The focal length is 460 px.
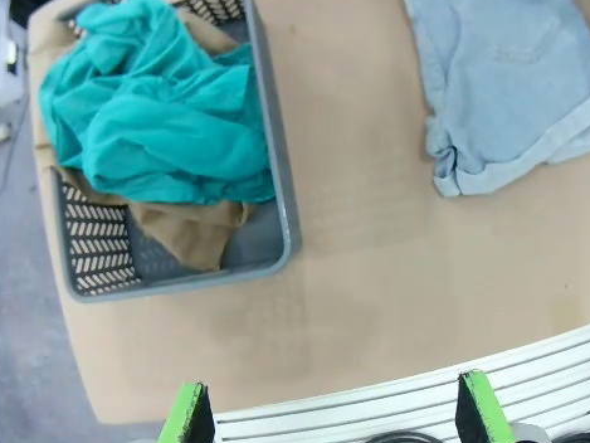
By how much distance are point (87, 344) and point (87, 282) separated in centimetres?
15.4

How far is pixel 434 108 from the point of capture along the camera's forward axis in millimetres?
440

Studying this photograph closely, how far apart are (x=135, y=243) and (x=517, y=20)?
0.510 m

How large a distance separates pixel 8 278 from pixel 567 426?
1.874m

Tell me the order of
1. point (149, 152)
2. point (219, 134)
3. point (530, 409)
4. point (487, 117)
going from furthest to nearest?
point (530, 409) > point (487, 117) > point (219, 134) > point (149, 152)

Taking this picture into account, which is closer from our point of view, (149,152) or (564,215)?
(149,152)

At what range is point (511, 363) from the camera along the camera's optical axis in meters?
0.579

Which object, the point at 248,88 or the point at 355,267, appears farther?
the point at 355,267

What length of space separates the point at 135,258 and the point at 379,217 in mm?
284

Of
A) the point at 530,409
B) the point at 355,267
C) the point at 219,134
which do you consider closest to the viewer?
the point at 219,134

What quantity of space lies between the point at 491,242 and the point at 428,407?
0.926 feet

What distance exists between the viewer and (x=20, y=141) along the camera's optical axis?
5.247ft

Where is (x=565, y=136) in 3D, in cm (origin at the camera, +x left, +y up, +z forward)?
(-28.5, 9.2, 42.1)

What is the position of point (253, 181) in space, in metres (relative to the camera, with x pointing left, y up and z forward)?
(0.040, 0.038, 0.439)

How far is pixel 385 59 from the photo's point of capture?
479mm

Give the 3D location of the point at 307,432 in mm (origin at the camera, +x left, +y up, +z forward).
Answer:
(-17, -310, 628)

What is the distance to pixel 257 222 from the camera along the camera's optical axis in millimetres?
496

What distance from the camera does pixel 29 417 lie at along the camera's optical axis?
1545 mm

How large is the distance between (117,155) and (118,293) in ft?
0.412

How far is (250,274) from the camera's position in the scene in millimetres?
363

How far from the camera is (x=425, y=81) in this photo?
0.455 metres

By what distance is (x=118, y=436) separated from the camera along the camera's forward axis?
1469mm

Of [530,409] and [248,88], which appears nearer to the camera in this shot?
[248,88]
